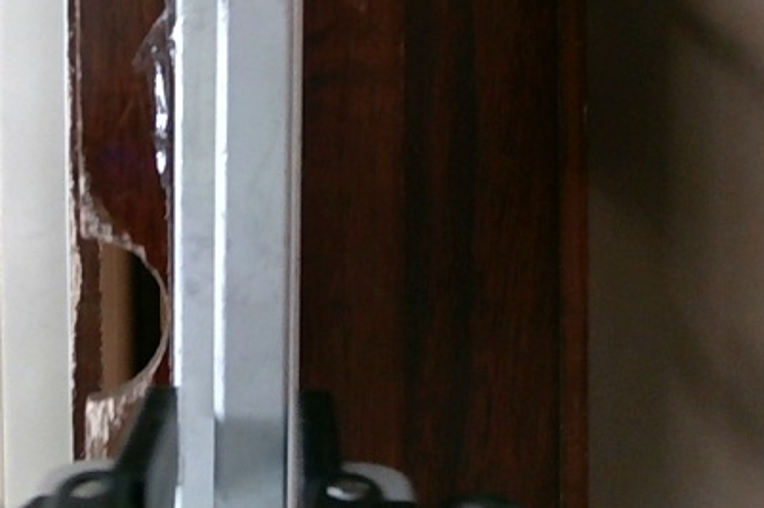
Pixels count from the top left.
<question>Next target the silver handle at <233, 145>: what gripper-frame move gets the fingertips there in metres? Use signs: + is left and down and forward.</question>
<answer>(-0.002, -0.055, 0.003)</answer>
